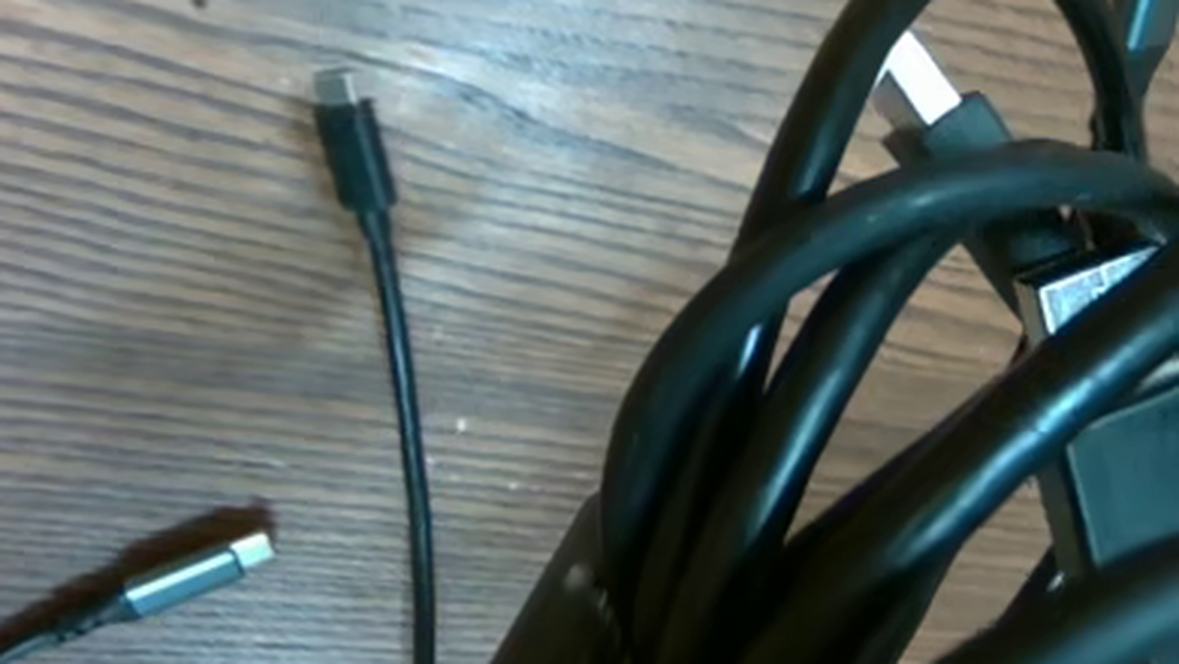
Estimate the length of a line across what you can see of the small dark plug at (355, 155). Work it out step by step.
Real size: about 3.3 cm
Edge pixels: (332, 71), (371, 214)
Size in pixels = sqrt((371 - 332)^2 + (214 - 71)^2) = 148 px
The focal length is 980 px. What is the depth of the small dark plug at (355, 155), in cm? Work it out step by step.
Depth = focal length * real size / size in pixels = 980 * 3.3 / 148 = 21.9 cm
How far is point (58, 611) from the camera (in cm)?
19.9
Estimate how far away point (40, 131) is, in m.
0.20
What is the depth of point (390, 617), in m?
0.22
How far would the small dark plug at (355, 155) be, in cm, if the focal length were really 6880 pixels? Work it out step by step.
Depth = focal length * real size / size in pixels = 6880 * 3.3 / 148 = 153.4 cm
